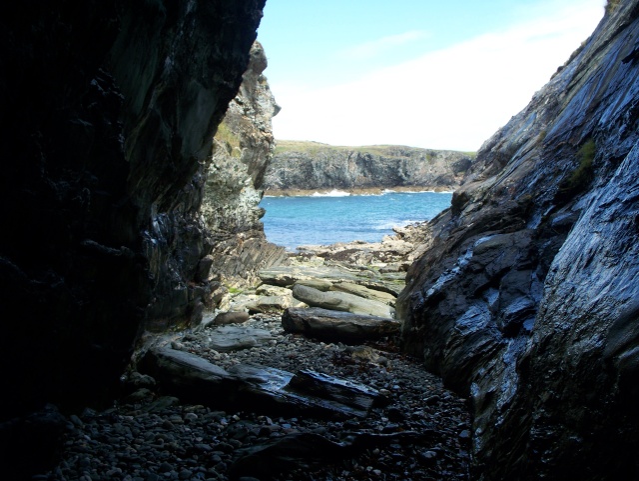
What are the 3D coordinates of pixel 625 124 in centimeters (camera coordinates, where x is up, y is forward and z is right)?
(221, 986, 584)

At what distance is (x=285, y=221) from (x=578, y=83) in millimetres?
57334

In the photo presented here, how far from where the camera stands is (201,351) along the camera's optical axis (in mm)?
11805

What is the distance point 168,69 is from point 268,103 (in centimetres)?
2237

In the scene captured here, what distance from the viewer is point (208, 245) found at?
55.4 feet

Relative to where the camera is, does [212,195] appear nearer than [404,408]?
No

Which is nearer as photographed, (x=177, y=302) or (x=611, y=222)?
(x=611, y=222)

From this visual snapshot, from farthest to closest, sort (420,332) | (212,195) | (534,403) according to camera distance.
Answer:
(212,195), (420,332), (534,403)

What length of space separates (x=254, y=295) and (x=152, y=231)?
935cm

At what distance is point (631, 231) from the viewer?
5.54 metres

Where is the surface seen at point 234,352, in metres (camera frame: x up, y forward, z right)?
(-2.64, 12.18, -2.01)

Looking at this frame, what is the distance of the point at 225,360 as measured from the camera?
11.2 m

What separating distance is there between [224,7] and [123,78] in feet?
15.9

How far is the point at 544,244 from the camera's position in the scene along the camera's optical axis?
1008 centimetres

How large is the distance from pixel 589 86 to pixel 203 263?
12713 millimetres

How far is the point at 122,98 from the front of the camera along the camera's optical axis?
793 centimetres

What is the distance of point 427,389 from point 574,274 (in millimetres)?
4113

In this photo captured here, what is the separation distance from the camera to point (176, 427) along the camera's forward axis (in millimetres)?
7742

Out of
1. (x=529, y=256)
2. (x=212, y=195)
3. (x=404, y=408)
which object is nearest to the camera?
(x=404, y=408)

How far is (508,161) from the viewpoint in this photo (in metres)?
21.3

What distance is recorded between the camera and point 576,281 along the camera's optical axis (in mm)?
6176

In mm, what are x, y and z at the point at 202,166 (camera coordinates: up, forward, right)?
(2539, 17750, -4031)

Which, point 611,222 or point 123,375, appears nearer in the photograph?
point 611,222
